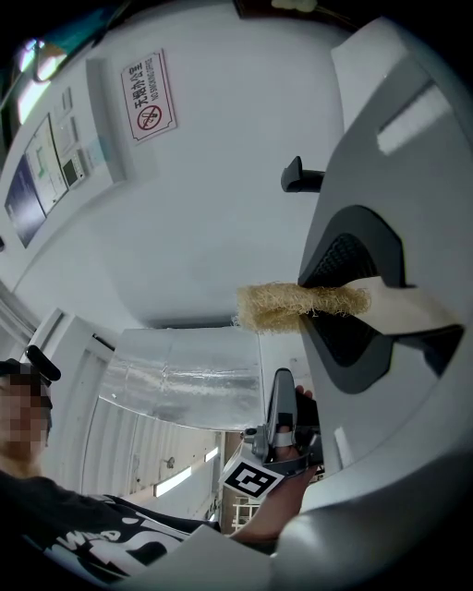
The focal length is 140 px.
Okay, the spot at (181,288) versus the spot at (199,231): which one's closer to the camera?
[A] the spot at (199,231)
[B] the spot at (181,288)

A

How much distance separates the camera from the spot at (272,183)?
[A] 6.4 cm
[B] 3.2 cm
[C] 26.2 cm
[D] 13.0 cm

C

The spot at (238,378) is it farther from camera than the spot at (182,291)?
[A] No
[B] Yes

A

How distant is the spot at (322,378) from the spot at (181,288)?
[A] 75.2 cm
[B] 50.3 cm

B

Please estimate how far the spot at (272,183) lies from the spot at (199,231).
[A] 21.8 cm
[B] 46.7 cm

A

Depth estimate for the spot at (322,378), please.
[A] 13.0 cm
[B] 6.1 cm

B

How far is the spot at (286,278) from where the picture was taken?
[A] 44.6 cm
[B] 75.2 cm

A

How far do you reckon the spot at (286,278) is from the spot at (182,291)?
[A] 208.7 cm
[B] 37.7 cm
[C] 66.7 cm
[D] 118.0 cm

B

